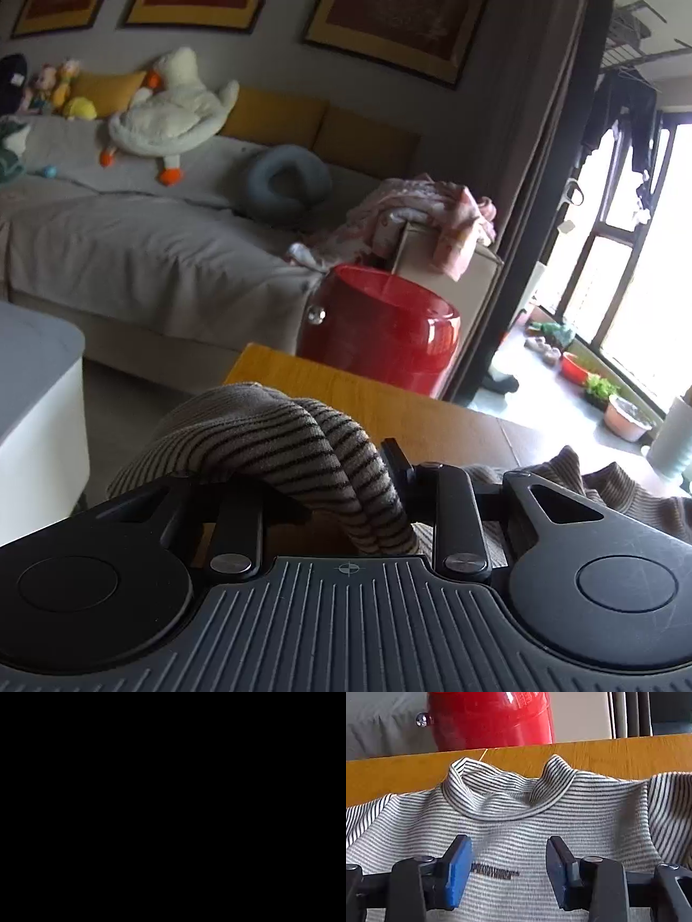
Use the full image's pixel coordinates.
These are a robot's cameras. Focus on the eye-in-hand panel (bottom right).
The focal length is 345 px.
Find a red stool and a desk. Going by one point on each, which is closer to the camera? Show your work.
Red stool: at (489, 704), depth: about 63.3 cm
Desk: at (618, 750), depth: about 36.4 cm
Comparison: 36.4 < 63.3
Closer: desk
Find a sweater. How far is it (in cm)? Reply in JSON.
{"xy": [526, 820], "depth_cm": 27.8}
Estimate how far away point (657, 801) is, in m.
0.238
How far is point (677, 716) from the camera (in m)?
1.431
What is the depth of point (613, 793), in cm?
26.5
